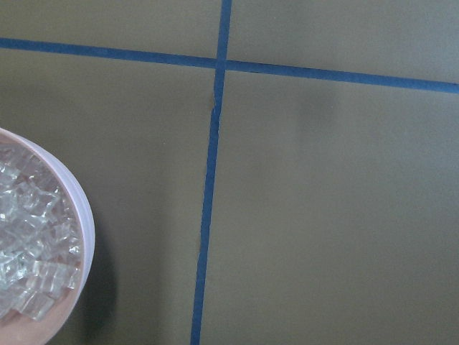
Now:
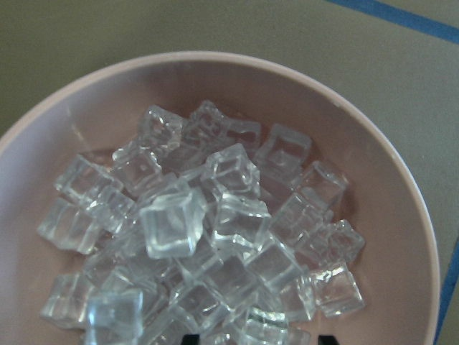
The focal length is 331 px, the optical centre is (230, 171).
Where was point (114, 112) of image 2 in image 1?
out of view
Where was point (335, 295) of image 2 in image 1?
[73, 240]
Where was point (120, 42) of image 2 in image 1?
out of view
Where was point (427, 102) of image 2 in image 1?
[156, 107]
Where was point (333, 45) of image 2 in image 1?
[84, 82]
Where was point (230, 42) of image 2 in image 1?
[17, 94]
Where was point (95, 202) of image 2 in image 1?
out of view
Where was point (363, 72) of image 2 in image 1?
[108, 96]
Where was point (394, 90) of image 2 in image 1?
[132, 104]
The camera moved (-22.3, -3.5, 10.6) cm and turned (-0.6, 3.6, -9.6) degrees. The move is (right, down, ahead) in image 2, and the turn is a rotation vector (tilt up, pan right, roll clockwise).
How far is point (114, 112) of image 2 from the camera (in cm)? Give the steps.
Same point in image 1: out of view, so can't triangulate
Depth by eye ≈ 15.3 cm
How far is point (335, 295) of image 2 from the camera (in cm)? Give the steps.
Same point in image 1: (73, 240)
Lens distortion: small
With the camera's turn undone = (73, 240) rotated by (0.6, -3.6, 9.6) degrees = (38, 209)
Disparity in x = 38 - 335 = -297 px
Pixels from centre = 38 - 230 = -192 px
Depth = (focal length * move right - pixels from centre * move ahead) / disparity = (331 * (-22.3) - (-192) * 10.6) / (-297) = (-7381.3 - (-2035.2)) / (-297) = -5346.1 / (-297) = 18.0 cm
